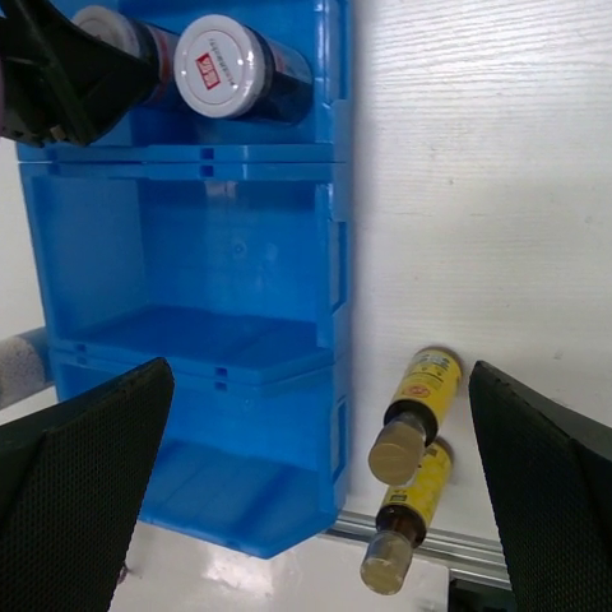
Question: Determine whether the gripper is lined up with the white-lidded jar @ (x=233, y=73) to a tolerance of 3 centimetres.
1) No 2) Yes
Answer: 1) No

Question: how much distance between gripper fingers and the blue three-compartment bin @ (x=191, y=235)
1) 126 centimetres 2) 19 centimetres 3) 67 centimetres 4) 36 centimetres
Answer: 4) 36 centimetres

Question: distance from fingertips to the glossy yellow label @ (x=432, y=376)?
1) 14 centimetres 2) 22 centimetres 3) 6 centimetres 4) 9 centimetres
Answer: 2) 22 centimetres

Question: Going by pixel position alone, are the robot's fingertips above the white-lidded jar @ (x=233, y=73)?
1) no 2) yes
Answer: 1) no

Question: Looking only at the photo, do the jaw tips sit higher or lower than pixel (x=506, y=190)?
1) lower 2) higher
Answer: 1) lower

